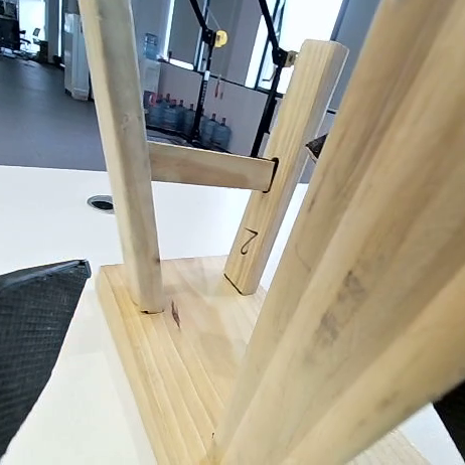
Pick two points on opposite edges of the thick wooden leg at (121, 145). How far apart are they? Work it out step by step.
Physical size ≈ 2.4 cm
Edges: (104, 148), (146, 143)
Apparent size = √((146 - 104)² + (148 - 143)²) = 42 px
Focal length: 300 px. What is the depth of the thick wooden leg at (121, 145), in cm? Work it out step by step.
Distance from the camera = focal length · physical size / apparent size = 300 · 2.4 / 42 = 17.1 cm
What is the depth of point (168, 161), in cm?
20.1
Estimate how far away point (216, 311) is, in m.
0.262
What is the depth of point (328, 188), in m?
0.083
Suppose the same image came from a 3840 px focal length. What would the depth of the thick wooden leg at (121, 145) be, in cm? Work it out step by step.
Distance from the camera = focal length · physical size / apparent size = 3840 · 2.4 / 42 = 219.4 cm
